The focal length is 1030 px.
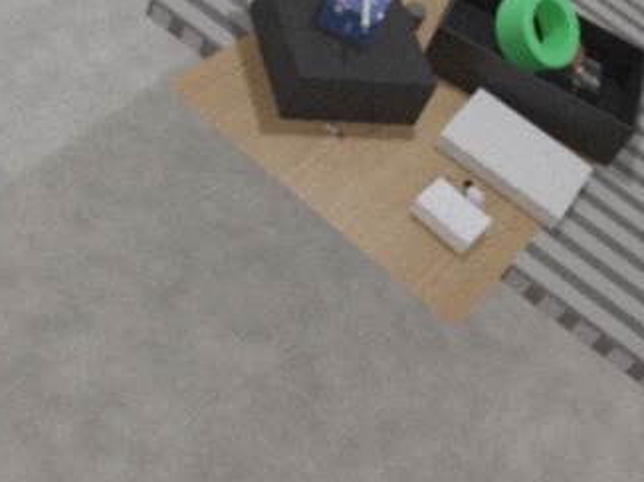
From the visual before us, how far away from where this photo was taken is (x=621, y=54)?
1.487 m

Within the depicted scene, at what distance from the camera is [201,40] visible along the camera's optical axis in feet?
4.202

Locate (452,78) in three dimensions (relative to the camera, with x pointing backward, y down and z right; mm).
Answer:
(-1382, -222, 178)

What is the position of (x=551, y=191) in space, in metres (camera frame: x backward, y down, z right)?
(-1.290, -0.063, 0.293)

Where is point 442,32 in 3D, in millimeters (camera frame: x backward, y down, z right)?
(-1338, -276, 160)

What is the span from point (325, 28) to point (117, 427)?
2.357 ft

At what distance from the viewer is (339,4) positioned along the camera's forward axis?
1219 mm

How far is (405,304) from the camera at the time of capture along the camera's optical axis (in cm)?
193.4

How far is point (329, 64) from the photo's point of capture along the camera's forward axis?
3.969 ft

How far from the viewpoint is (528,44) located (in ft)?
4.387

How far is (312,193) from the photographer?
1181mm

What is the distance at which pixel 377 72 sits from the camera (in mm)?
1231

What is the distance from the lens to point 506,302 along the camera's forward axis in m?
2.023

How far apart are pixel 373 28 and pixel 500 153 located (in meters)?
0.232
